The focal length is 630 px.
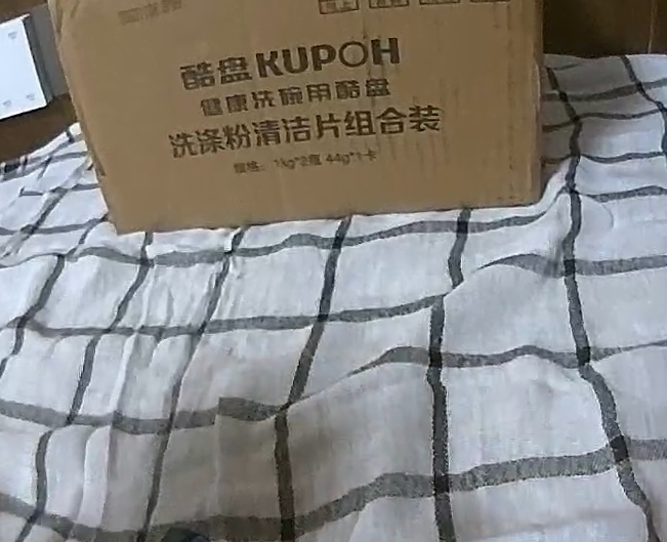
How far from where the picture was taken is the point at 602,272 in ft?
0.833

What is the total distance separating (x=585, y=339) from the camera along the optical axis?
0.228 metres

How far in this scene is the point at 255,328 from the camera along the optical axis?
27.1cm

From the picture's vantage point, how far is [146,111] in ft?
0.987

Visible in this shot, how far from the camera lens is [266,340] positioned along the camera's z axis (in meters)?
0.263

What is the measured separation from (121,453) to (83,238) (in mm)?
172

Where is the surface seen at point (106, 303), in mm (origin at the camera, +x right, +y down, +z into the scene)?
(-117, 14, 308)

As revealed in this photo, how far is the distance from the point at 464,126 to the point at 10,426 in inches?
9.76

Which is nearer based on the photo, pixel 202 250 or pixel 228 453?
pixel 228 453

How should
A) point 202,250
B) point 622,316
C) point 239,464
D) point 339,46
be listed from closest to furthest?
1. point 239,464
2. point 622,316
3. point 339,46
4. point 202,250

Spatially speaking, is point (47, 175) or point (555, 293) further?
point (47, 175)

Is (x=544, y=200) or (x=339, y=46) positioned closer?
(x=339, y=46)

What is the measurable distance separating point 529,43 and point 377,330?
140 millimetres

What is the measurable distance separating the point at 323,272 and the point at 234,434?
95mm

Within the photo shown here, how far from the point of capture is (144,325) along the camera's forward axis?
289 millimetres

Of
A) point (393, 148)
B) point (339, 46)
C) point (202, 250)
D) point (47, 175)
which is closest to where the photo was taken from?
point (339, 46)

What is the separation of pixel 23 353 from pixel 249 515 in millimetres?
167

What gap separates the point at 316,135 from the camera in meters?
0.297

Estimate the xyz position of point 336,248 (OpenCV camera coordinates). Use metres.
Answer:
(0.001, -0.011, 0.302)

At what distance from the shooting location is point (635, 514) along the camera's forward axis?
0.163 metres

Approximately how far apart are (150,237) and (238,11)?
0.439ft

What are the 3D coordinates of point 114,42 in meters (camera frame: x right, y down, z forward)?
(-0.109, -0.111, 0.280)

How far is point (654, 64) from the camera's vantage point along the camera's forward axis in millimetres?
406
